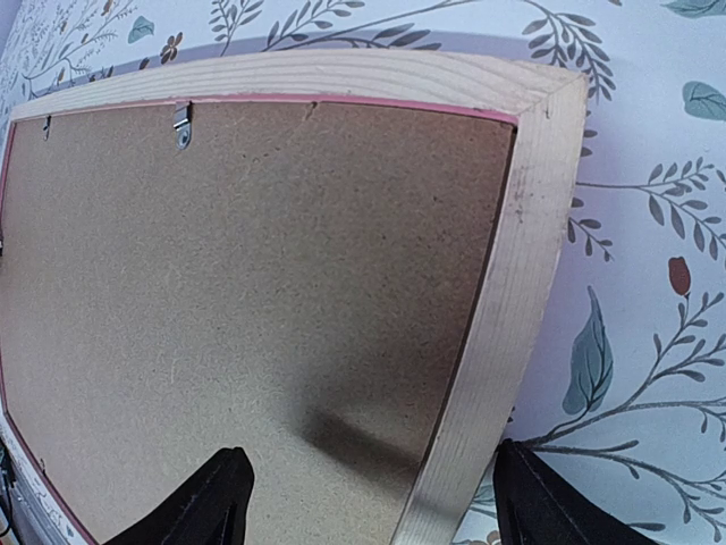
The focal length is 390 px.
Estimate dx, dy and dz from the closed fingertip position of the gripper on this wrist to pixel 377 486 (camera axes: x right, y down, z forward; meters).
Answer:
(0.002, 0.010, 0.007)

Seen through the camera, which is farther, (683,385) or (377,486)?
(377,486)

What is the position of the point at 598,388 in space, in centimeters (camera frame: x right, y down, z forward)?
(6.0, 3.1, 8.5)

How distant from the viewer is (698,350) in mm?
73

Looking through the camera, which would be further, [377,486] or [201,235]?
[201,235]

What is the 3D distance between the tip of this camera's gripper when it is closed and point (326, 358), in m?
0.033

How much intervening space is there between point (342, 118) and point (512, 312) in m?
0.068

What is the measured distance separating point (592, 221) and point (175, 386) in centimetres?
14.9

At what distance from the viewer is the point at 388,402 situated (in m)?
0.099

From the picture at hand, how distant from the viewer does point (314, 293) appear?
0.107m

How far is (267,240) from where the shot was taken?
0.368ft

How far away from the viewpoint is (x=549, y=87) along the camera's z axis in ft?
0.240

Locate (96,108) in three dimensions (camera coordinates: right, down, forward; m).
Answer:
(-0.140, -0.085, 0.157)

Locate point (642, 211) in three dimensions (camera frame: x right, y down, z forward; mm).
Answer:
(70, -15, 79)

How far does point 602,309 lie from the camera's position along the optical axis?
0.276 ft

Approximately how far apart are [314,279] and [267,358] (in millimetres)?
30

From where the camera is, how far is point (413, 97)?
3.51 inches

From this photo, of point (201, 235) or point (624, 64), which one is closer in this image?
point (624, 64)

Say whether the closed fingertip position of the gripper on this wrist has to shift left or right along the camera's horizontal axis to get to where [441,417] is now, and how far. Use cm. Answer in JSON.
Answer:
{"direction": "right", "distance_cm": 1.7}

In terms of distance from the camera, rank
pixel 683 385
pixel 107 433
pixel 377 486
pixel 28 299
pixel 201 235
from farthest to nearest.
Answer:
1. pixel 28 299
2. pixel 107 433
3. pixel 201 235
4. pixel 377 486
5. pixel 683 385

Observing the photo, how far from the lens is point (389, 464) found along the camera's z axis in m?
0.099

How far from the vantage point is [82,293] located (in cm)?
16.3

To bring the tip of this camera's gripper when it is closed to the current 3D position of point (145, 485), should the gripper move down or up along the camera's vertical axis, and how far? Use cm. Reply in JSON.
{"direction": "down", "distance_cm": 5.3}

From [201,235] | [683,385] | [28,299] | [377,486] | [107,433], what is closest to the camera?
[683,385]

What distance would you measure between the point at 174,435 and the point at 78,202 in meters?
0.131

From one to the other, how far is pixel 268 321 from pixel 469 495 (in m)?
0.075
